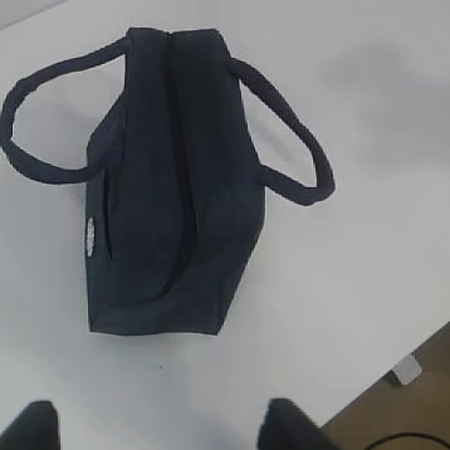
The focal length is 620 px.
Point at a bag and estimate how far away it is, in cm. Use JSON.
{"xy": [176, 176], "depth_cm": 45.0}
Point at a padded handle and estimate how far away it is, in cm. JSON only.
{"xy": [28, 164], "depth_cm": 44.8}
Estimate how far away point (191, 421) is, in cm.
54.9
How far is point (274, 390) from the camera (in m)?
0.57
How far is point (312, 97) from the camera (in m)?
0.73
